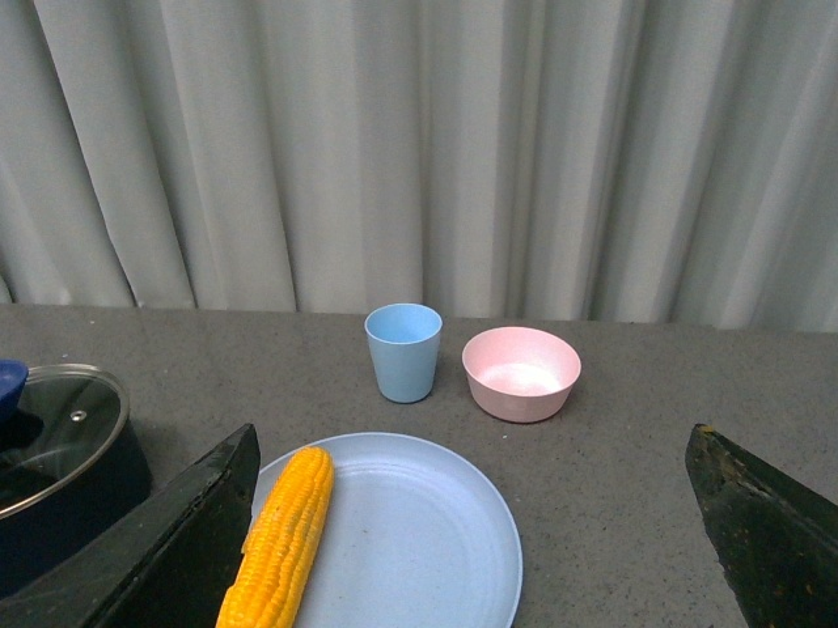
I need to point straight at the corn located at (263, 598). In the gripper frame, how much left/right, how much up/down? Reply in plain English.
To line the gripper up with the corn located at (263, 598) in its own frame, it should move 100 millimeters left and 225 millimeters down.
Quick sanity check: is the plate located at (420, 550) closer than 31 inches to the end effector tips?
Yes.
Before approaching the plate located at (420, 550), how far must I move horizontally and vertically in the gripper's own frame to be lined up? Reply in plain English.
To center the plate located at (420, 550) on the tool axis, the gripper moves 8 millimeters left and 273 millimeters down.
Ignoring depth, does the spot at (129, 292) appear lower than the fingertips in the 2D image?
No.
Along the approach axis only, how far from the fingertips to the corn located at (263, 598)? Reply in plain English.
In the pointing direction, the distance still to close between the jaws and the corn located at (263, 598) is 106 millimeters.
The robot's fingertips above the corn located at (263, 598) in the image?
Yes.
